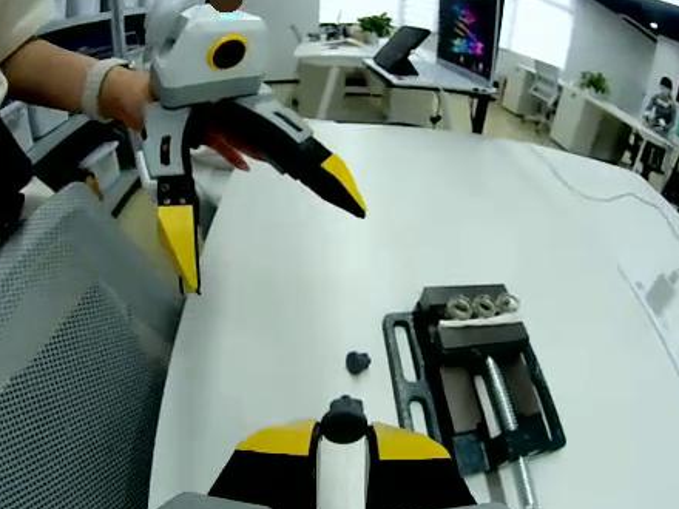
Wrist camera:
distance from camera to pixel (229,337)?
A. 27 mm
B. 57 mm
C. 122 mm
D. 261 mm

D. 261 mm

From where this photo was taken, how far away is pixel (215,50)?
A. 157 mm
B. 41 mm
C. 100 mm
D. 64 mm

A. 157 mm

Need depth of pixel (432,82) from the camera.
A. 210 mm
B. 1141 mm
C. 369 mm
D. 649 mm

D. 649 mm

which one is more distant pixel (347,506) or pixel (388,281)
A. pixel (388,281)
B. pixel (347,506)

A. pixel (388,281)

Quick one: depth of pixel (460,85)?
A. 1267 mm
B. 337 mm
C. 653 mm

C. 653 mm

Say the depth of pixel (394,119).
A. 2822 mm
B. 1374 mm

A. 2822 mm

